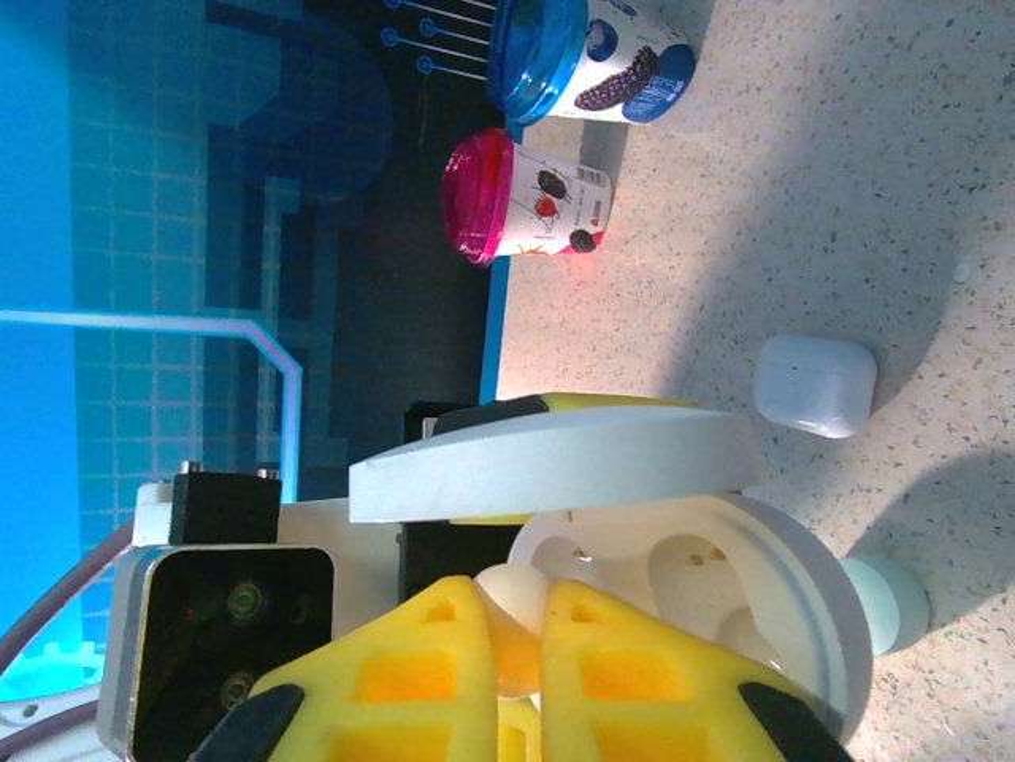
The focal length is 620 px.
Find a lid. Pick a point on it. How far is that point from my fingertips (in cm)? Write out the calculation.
Where the fingertips would meet: pixel (519, 618), depth: about 9.3 cm
Lid: pixel (478, 173), depth: about 44.5 cm
Ahead = object depth - fingertip depth = 44.5 - 9.3 = 35.2 cm
Right of the fingertips: about -2.4 cm
Down from the fingertips: about -18.8 cm
Straight-line distance = sqrt(ahead^2 + right^2 + down^2) = sqrt(35.2^2 + (-2.4)^2 + (-18.8)^2) = 40.0 cm
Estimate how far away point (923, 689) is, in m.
0.252
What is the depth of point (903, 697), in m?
0.259
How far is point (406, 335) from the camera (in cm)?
70.7
